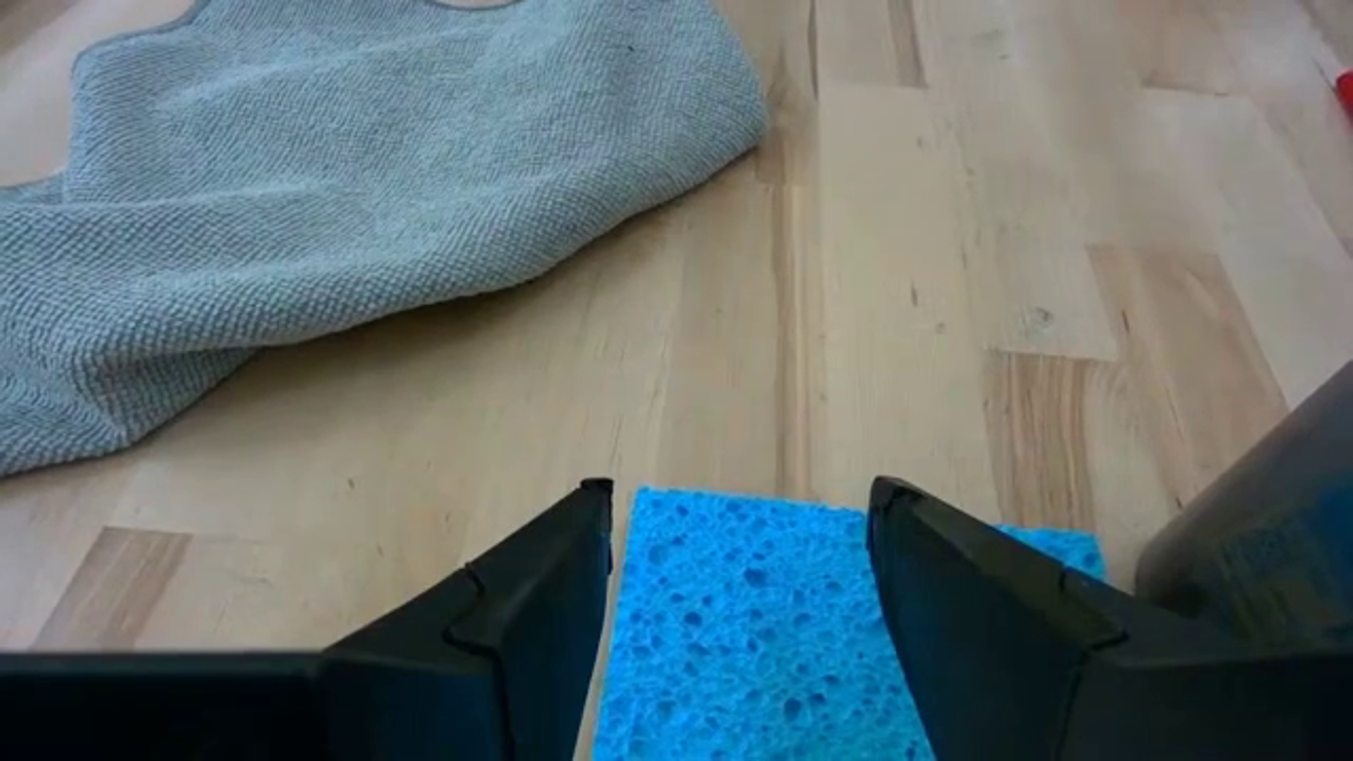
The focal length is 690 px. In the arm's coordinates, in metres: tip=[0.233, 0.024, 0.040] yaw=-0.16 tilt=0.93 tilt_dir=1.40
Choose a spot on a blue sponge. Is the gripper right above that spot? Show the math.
Blue sponge: at (814, 622)
Going straight down, the gripper lands at: (727, 587)
Gap right in the picture ≈ 0.018 m
Gap up in the picture ≈ -0.007 m
Picture right, in the arm's axes = (cos(yaw), sin(yaw)) = (cos(-0.16), sin(-0.16)) = (0.987, -0.159)
Picture up, in the arm's axes = (-sin(yaw), cos(yaw)) = (0.159, 0.987)
Move = gap right * picture right + gap up * picture up = 0.018 * (0.987, -0.159) + (-0.007) * (0.159, 0.987) = (0.017, -0.010) m
Goal = tip + move = (0.233, 0.024) + (0.017, -0.010) = (0.250, 0.014) m
Length of the move = sqrt(0.017^2 + (-0.010)^2) = 0.01972 m
Lined up (within 0.02 m)? 0.01972 < 0.02, so yes
